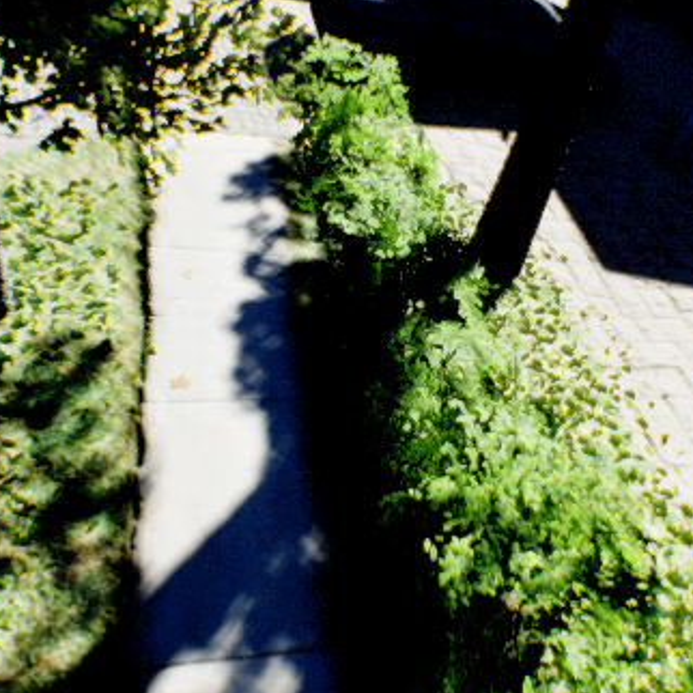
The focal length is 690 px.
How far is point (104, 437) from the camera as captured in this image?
187 inches

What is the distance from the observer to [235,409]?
5.12 meters

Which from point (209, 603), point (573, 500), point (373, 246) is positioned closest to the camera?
point (573, 500)

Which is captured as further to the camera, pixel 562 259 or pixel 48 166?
pixel 562 259

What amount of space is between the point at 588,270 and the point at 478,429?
14.9 ft

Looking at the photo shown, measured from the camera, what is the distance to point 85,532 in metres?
4.31

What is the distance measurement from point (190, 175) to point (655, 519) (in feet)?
17.3

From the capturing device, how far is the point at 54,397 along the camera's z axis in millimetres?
4896

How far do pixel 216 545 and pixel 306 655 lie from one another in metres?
0.85

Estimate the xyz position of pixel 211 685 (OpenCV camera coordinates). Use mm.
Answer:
(-686, 1778, 3885)

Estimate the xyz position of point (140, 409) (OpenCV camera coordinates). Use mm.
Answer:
(-1387, 417, 4965)

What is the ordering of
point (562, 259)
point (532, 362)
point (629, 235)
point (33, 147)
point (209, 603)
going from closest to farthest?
point (209, 603)
point (532, 362)
point (33, 147)
point (562, 259)
point (629, 235)

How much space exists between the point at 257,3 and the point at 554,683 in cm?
457

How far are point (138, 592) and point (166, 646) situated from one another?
0.35 meters

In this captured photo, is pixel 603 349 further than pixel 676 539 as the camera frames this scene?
Yes

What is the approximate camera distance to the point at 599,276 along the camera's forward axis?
741 centimetres

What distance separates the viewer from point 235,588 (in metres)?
4.25

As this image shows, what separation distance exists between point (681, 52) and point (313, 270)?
1217cm

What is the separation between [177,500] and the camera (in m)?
4.56

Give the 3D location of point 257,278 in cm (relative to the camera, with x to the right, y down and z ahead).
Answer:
(-75, -61, 610)

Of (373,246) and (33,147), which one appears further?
(33,147)

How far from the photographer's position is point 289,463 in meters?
4.90

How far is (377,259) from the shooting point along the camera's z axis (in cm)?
508
